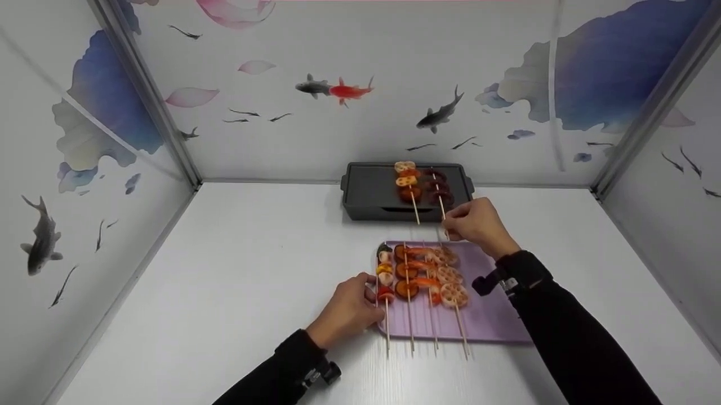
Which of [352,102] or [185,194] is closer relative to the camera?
[352,102]

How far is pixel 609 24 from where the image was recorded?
23.93 inches

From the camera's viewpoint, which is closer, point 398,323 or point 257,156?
point 398,323

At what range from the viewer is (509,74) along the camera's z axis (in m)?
0.68

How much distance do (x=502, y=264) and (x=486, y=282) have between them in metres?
0.05

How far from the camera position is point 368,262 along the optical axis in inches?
26.43

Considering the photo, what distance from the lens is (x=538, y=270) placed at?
18.33 inches

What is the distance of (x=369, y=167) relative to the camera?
82.4cm

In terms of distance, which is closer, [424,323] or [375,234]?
[424,323]

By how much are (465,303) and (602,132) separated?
581 mm

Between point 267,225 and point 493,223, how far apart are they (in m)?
0.52

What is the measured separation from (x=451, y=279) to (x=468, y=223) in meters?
0.14

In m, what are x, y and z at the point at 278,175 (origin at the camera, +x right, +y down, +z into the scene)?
(-0.233, -0.080, 0.906)

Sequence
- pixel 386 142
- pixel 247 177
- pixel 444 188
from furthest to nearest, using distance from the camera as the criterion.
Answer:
pixel 247 177, pixel 386 142, pixel 444 188

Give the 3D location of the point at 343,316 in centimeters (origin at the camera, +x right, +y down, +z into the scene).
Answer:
(-1.8, 18.1, 47.4)

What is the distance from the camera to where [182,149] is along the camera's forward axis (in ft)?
2.85

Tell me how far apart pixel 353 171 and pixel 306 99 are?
221 mm

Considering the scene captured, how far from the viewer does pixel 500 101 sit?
73.1cm

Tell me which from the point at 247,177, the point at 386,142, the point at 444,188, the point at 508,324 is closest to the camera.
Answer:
the point at 508,324

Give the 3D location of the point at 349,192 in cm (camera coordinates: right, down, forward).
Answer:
(-1.5, -2.4, 74.8)

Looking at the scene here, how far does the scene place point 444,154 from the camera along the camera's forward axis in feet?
2.73

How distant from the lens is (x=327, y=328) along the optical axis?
45.8 centimetres

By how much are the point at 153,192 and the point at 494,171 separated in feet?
3.08
